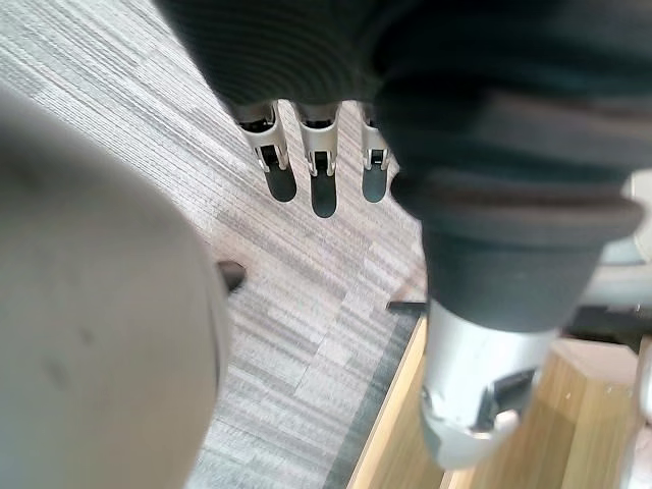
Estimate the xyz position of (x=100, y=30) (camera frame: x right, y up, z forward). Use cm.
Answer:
(-38.5, 36.7, 50.2)

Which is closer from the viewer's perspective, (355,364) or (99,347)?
(99,347)

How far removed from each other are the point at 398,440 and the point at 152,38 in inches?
32.26

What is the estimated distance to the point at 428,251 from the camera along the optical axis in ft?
0.217

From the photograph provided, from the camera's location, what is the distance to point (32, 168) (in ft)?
0.385

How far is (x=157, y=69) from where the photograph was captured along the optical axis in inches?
21.01

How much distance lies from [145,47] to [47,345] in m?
0.604

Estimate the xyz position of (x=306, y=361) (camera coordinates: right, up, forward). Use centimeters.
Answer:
(-5.4, -20.8, 59.0)

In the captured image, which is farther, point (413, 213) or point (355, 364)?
point (355, 364)

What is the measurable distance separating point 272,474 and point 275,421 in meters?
0.087

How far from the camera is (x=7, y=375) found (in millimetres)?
108

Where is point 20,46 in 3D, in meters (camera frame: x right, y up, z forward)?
(-0.474, 0.312, 0.452)

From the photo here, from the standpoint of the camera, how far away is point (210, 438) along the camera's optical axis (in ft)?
1.648

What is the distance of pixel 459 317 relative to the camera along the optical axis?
0.062 m

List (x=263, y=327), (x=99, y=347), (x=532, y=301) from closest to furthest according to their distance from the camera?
1. (x=532, y=301)
2. (x=99, y=347)
3. (x=263, y=327)

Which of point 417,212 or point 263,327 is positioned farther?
point 263,327

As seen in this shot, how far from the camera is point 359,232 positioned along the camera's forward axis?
67.8cm

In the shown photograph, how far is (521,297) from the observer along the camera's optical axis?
0.182 feet

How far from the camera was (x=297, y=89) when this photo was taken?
7.4cm

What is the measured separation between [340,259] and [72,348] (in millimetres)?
536

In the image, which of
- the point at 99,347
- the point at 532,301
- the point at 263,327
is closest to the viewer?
the point at 532,301

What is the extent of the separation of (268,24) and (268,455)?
0.637m

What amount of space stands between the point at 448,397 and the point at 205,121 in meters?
0.618
